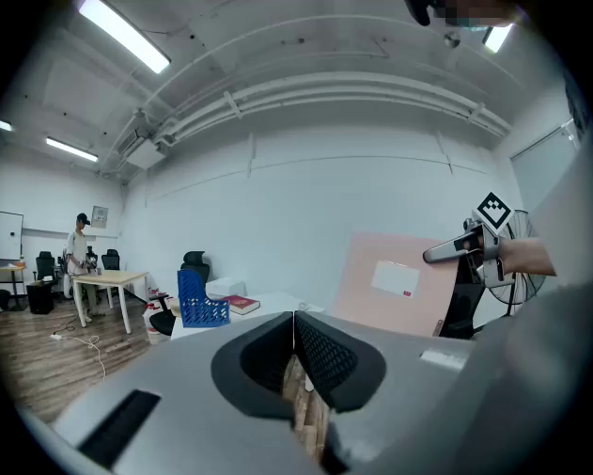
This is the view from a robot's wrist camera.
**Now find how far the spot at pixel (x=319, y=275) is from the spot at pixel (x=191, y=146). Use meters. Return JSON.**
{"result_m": 3.02}

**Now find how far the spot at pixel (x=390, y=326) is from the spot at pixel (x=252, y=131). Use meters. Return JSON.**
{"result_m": 2.35}

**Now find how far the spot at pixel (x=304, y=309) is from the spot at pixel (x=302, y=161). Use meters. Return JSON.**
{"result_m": 1.51}

